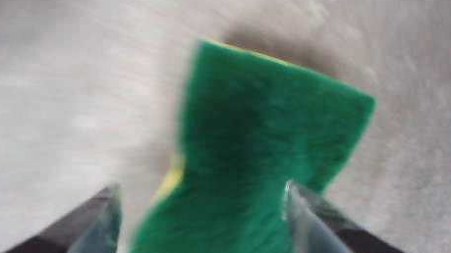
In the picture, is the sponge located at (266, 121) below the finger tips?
no
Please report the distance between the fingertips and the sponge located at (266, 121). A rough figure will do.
4 cm
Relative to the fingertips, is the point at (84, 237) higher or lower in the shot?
lower
